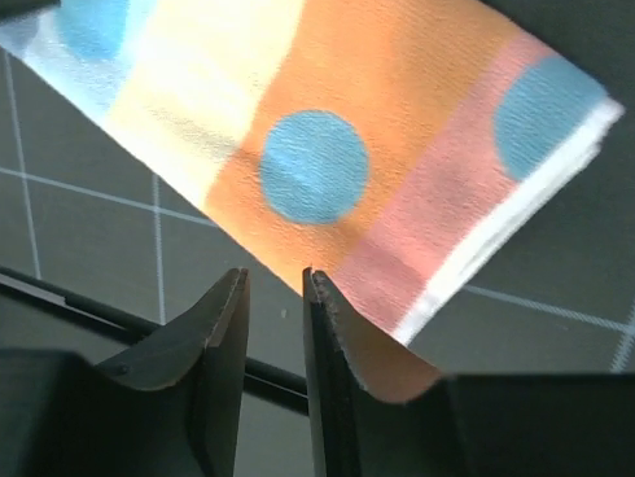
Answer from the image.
Pixel x=337, y=79 and the towel near x=346, y=108 sit about 1.0 cm from each other.
The vector from pixel x=521, y=65 to pixel x=397, y=204 has a length of 5.9 cm.
From the camera's viewpoint, the farther of the towel near x=346, y=108 and pixel x=217, y=405 is the towel near x=346, y=108.
The distance from the camera to pixel x=337, y=79 is 17.9 cm.
In the comparison between pixel x=403, y=173 and pixel x=521, y=65, the closer to the camera is pixel x=521, y=65.
